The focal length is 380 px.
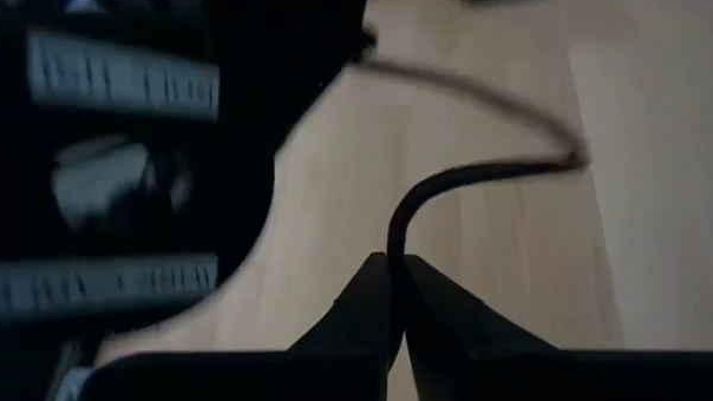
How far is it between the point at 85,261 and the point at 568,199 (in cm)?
25.9

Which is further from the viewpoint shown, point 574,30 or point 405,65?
point 405,65

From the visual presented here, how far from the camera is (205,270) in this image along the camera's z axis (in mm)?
93

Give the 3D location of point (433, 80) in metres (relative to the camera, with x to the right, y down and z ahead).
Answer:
(0.071, -0.110, 0.352)

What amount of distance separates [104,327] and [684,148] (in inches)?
11.81

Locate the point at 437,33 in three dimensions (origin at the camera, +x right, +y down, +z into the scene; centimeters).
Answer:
(8.0, -16.6, 37.9)

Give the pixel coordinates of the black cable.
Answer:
(455, 181)

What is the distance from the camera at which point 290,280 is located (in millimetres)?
330

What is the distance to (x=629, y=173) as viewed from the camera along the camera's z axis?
23.7cm

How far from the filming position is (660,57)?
261 millimetres

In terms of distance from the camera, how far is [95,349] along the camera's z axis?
407 millimetres

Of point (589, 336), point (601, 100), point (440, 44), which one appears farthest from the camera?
point (440, 44)

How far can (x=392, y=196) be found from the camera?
31.7 centimetres

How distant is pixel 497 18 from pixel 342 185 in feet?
0.69

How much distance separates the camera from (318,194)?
35.9 cm

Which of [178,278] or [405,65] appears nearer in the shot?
[178,278]

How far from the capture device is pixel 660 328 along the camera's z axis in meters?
0.20

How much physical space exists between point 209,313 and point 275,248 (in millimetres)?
89
